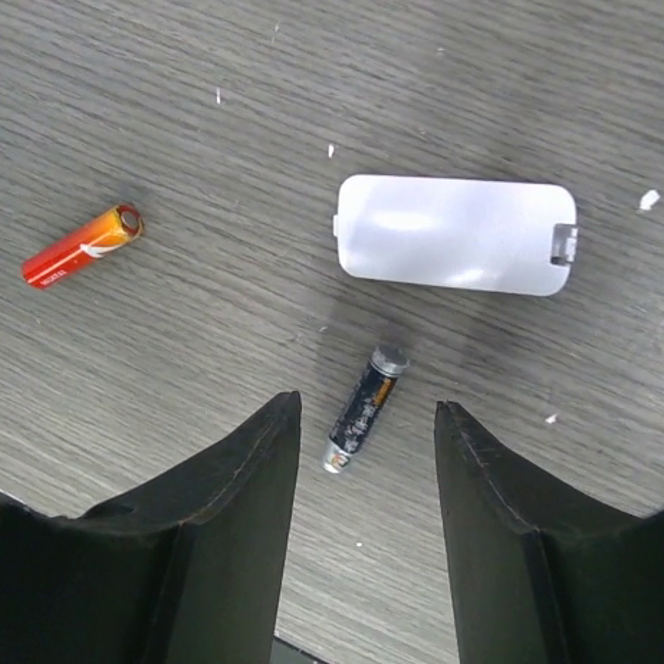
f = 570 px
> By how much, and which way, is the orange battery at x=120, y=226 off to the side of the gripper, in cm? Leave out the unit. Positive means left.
+7.0
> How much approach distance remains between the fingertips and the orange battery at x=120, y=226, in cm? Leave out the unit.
4.6
